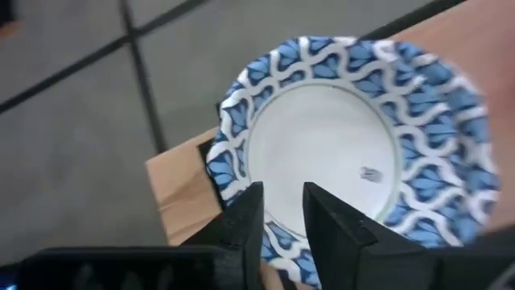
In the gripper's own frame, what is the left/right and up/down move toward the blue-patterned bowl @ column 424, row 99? Right: 11.9 cm / up: 2.2 cm.
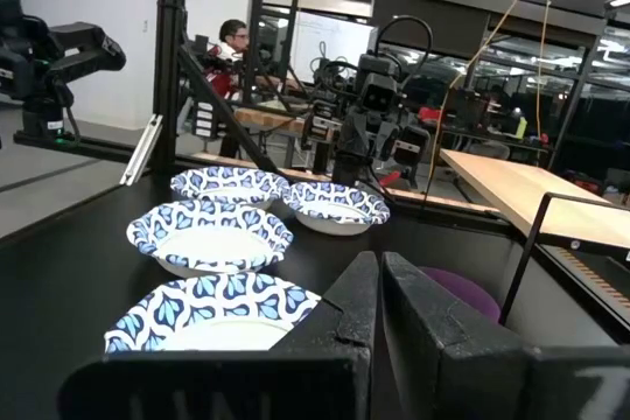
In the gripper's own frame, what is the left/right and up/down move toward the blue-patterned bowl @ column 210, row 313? Left: 13.9 cm / down: 15.3 cm.
